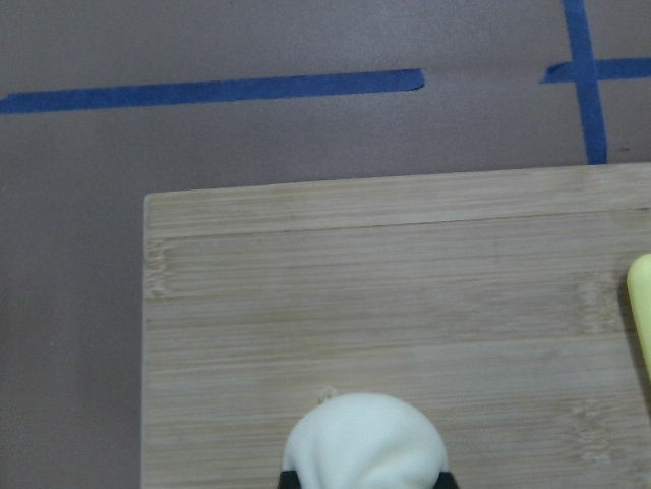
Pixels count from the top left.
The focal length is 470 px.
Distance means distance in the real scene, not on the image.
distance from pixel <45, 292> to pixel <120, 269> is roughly 3.2 cm
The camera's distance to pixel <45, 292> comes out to 19.2 cm.
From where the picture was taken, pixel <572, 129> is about 20.4 cm away.
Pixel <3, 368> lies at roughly 18.7 cm from the camera.
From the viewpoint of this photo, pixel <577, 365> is 17.1 cm away.
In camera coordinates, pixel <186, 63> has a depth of 20.9 cm.
